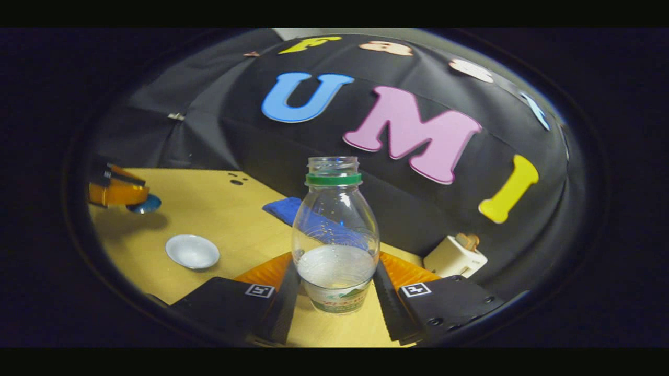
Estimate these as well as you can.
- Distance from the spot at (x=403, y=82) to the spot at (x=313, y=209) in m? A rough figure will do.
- 0.63 m
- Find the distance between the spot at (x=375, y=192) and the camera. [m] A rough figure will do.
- 0.54 m
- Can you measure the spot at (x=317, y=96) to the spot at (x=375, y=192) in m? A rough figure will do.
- 0.45 m
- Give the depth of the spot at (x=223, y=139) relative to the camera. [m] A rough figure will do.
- 0.64 m
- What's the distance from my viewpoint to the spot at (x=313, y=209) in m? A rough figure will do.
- 0.10 m
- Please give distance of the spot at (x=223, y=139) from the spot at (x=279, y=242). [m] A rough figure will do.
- 0.65 m
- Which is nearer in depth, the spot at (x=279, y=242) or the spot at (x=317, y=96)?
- The spot at (x=279, y=242)
